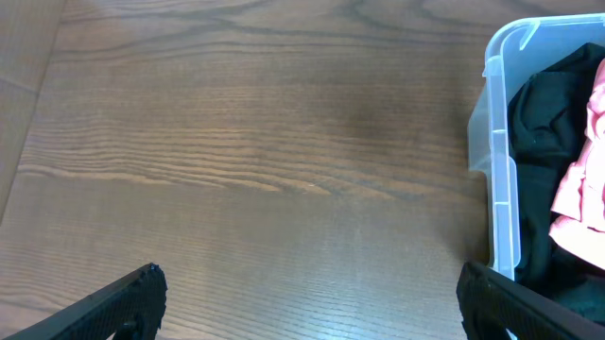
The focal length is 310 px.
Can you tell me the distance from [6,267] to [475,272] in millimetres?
652

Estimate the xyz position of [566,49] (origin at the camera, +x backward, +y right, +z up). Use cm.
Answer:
(-24.0, 20.7, 9.6)

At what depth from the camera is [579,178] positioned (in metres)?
0.230

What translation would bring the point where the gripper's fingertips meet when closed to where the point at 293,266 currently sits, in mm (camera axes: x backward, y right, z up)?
(-266, -13, -79)

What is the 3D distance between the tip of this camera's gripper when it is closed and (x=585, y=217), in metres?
0.245

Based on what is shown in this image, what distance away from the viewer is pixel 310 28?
426mm

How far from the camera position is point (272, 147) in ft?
1.313

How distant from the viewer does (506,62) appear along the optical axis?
0.244 m

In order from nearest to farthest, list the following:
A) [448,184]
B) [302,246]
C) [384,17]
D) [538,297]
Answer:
1. [538,297]
2. [448,184]
3. [302,246]
4. [384,17]

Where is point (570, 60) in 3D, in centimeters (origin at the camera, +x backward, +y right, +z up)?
(-24.3, 21.3, 8.8)

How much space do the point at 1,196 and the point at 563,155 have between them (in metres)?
0.754

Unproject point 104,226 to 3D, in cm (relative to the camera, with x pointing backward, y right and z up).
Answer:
(-44.1, -29.0, -8.0)

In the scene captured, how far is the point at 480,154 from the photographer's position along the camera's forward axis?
30.6cm

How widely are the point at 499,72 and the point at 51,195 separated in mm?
611

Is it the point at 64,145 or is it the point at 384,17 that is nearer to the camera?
the point at 384,17

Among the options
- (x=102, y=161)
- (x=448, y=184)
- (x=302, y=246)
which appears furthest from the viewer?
(x=102, y=161)

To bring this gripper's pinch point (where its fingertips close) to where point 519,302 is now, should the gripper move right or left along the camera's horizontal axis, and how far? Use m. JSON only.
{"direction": "right", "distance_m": 0.049}

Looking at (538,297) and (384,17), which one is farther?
(384,17)

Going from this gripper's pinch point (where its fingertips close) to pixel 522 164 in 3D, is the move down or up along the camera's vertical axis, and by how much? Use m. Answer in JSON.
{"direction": "up", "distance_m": 0.039}

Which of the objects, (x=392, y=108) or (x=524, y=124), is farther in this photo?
(x=392, y=108)

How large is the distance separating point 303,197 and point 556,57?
27.3 cm

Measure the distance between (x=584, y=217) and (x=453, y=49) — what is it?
0.769 feet

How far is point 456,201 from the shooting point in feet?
1.092

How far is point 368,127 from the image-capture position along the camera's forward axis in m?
0.375

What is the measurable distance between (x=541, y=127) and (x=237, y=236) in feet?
1.098

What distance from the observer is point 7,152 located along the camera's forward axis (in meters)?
0.502

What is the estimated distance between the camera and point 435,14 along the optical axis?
0.386m
